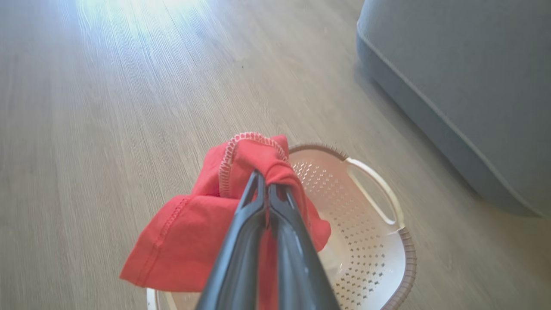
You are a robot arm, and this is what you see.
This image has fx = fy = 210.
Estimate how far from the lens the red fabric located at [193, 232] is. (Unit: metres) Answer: Approximately 0.103 m
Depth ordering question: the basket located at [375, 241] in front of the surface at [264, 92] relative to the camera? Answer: Yes
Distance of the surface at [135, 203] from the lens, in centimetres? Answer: Approximately 41.8 cm
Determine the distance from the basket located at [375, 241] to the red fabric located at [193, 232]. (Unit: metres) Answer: Approximately 0.301 m
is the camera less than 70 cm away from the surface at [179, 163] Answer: Yes
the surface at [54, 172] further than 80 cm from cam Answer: No
